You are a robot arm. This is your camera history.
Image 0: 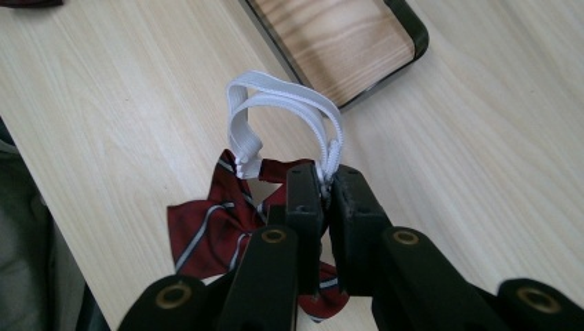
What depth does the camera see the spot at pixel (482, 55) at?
24.2 cm.
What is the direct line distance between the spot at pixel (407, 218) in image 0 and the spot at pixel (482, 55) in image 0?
14.6 cm.
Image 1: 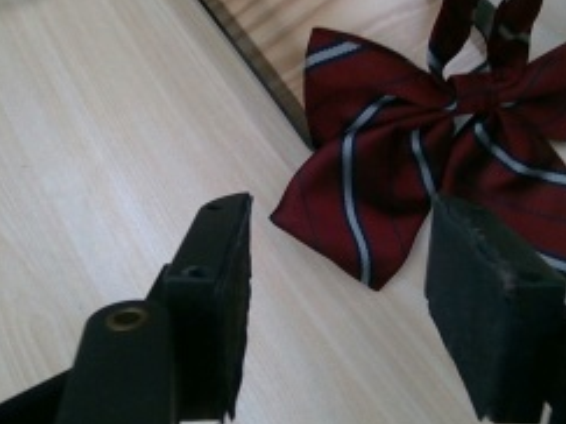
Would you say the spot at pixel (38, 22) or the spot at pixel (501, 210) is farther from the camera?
The spot at pixel (38, 22).
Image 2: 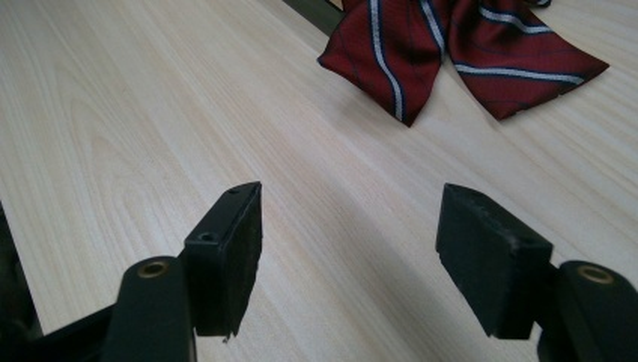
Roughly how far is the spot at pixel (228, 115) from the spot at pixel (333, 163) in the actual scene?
7.5 cm.
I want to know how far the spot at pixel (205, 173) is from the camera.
18.8 cm.
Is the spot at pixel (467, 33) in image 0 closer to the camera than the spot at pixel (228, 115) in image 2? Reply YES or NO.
NO.
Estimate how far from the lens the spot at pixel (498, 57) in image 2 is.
18.0 cm.
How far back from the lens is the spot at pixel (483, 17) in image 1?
22.0 cm.
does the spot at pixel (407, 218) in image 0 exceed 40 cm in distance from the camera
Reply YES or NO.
NO.
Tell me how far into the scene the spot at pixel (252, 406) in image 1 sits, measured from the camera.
22.9 cm.
